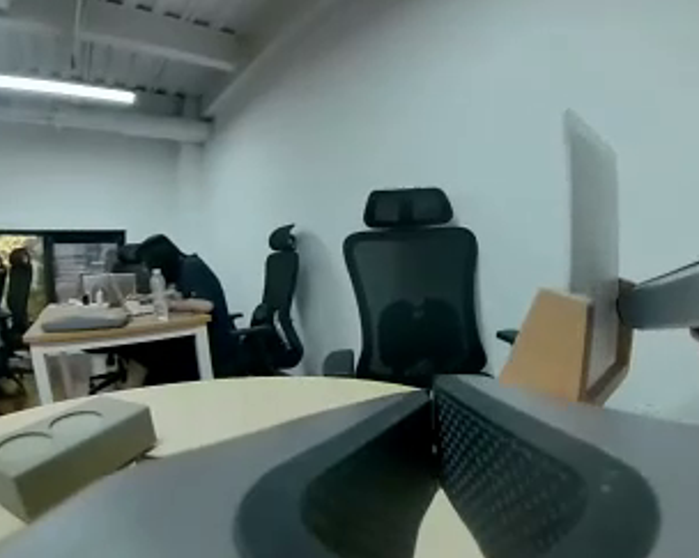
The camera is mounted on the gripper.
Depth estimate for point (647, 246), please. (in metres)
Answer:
around 0.809 m
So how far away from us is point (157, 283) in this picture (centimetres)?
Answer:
around 163.3 cm
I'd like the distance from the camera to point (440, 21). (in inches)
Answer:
around 48.1 in
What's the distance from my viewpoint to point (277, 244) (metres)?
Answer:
around 2.351 m
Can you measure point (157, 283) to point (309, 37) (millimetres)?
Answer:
around 1778 mm
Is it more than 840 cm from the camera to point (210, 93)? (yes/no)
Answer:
no
